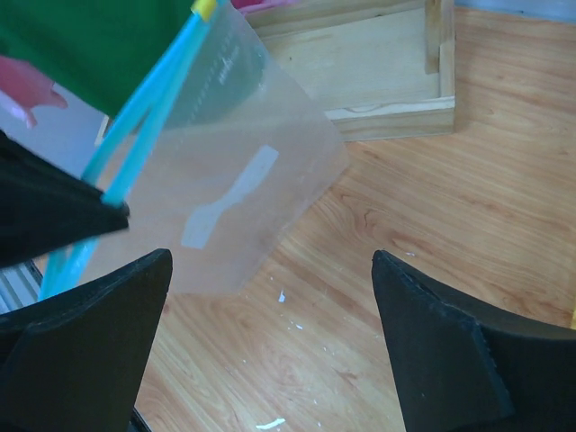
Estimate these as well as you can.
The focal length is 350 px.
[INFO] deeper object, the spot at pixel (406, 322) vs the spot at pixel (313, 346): the spot at pixel (313, 346)
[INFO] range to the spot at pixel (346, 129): 45 centimeters
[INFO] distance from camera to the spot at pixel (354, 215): 43 centimeters
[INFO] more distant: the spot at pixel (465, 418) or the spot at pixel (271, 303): the spot at pixel (271, 303)
